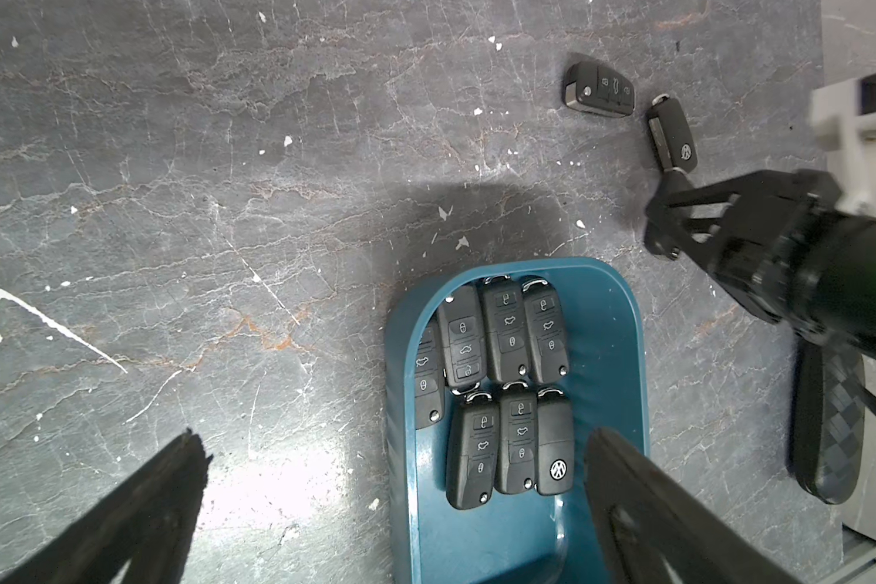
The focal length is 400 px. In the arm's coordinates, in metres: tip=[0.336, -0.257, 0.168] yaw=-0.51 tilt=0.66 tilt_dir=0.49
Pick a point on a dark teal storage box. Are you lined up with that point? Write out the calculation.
Dark teal storage box: pixel (519, 548)
Going straight down, the gripper lands at: (296, 346)
Offset right in the image ≈ 0.160 m
Offset up in the image ≈ -0.147 m
Image right, in the arm's axes = (cos(yaw), sin(yaw)) = (cos(-0.51), sin(-0.51)) = (0.873, -0.488)
Image up, in the arm's axes = (-sin(yaw), cos(yaw)) = (0.488, 0.873)
Move = offset right × image right + offset up × image up = 0.160 × (0.873, -0.488) + (-0.147) × (0.488, 0.873) = (0.068, -0.206) m
New position = tip + move = (0.336, -0.257) + (0.068, -0.206) = (0.404, -0.463) m
Distance to move = √(0.068² + (-0.206)²) = 0.217 m
Lined up (within 0.02 m)? 0.217 ≥ 0.02, so no
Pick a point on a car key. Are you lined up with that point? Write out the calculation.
Car key: pixel (515, 479)
Going straight down, the gripper lands at: (296, 346)
Offset right in the image ≈ 0.144 m
Offset up in the image ≈ -0.091 m
Image right, in the arm's axes = (cos(yaw), sin(yaw)) = (cos(-0.51), sin(-0.51)) = (0.873, -0.488)
Image up, in the arm's axes = (-sin(yaw), cos(yaw)) = (0.488, 0.873)
Move = offset right × image right + offset up × image up = 0.144 × (0.873, -0.488) + (-0.091) × (0.488, 0.873) = (0.081, -0.150) m
New position = tip + move = (0.336, -0.257) + (0.081, -0.150) = (0.417, -0.407) m
Distance to move = √(0.081² + (-0.150)²) = 0.170 m
Lined up (within 0.02 m)? 0.170 ≥ 0.02, so no
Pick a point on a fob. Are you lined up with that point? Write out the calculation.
Fob: pixel (472, 445)
Going straight down, the gripper lands at: (296, 346)
Offset right in the image ≈ 0.109 m
Offset up in the image ≈ -0.064 m
Image right, in the arm's axes = (cos(yaw), sin(yaw)) = (cos(-0.51), sin(-0.51)) = (0.873, -0.488)
Image up, in the arm's axes = (-sin(yaw), cos(yaw)) = (0.488, 0.873)
Move = offset right × image right + offset up × image up = 0.109 × (0.873, -0.488) + (-0.064) × (0.488, 0.873) = (0.064, -0.109) m
New position = tip + move = (0.336, -0.257) + (0.064, -0.109) = (0.400, -0.366) m
Distance to move = √(0.064² + (-0.109)²) = 0.126 m
Lined up (within 0.02 m)? 0.126 ≥ 0.02, so no
